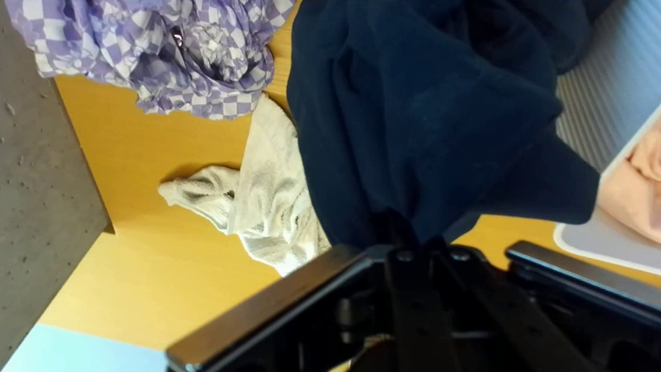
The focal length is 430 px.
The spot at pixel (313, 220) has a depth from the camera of 58.6 centimetres.
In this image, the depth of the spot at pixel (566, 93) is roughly 35.6 centimetres.
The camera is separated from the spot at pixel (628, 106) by 27.1 centimetres.
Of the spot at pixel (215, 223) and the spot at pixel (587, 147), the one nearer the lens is the spot at pixel (587, 147).
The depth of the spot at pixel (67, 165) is 58.6 centimetres.
